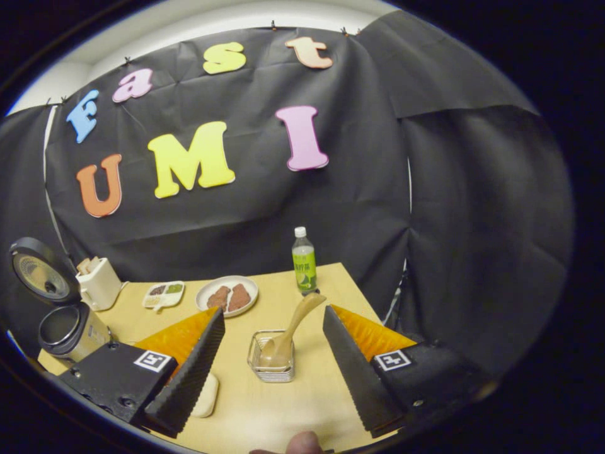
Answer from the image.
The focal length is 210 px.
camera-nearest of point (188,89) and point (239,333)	point (239,333)
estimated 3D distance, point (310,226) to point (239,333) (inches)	21.4
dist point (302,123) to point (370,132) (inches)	11.8
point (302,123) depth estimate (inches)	28.2
